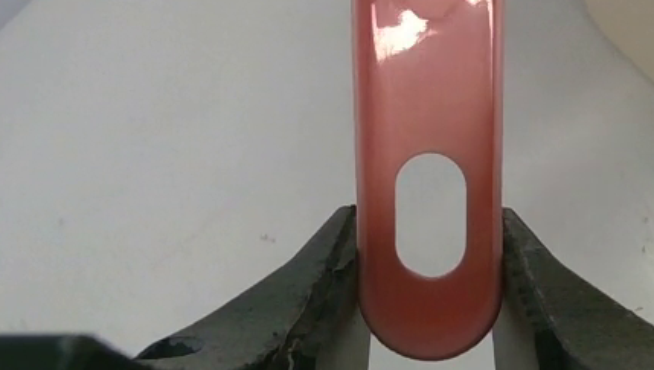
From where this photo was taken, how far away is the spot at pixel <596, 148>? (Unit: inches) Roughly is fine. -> 15 in
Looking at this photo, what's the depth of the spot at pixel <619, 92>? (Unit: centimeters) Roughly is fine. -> 37 cm
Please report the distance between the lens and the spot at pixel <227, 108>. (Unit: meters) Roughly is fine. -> 0.50 m
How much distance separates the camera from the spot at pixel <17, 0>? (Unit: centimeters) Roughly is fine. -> 59 cm
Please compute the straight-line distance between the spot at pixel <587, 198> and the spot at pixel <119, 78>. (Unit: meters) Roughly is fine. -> 0.37 m
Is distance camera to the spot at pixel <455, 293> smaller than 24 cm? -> Yep
